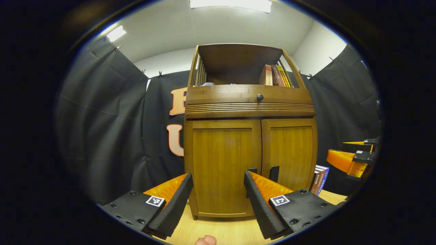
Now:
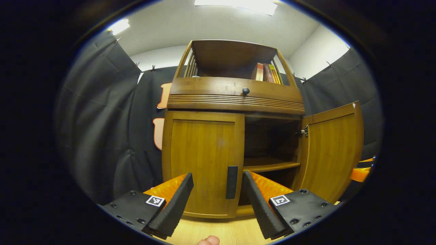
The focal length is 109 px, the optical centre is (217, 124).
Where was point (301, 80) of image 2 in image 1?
[308, 77]
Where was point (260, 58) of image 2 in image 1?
[266, 59]
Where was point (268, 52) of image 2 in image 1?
[274, 53]
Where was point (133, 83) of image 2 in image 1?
[142, 91]
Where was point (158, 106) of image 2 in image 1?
[170, 112]
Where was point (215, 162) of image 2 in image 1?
[235, 166]
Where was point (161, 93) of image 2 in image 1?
[172, 100]
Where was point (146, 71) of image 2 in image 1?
[154, 78]
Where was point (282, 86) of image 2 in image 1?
[292, 89]
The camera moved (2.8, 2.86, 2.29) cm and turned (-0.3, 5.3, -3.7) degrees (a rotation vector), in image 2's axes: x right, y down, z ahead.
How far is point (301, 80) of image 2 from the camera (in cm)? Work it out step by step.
Same point in image 1: (308, 77)
Lens distortion: too large to triangulate
Depth: about 104.4 cm
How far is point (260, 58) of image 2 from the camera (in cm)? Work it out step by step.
Same point in image 1: (266, 59)
Lens distortion: too large to triangulate
Depth: about 63.8 cm
